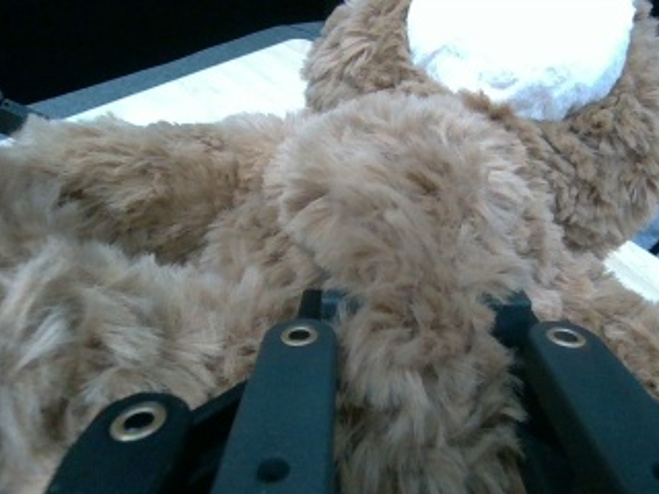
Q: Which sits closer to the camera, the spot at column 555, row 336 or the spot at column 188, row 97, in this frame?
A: The spot at column 555, row 336.
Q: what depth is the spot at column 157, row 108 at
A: Around 0.526 meters.
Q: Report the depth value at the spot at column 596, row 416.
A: Around 0.056 meters.
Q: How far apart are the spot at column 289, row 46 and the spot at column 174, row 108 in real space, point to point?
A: Around 0.207 meters.
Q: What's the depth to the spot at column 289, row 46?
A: Around 0.639 meters.
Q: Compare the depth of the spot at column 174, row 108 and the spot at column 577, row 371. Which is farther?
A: The spot at column 174, row 108.
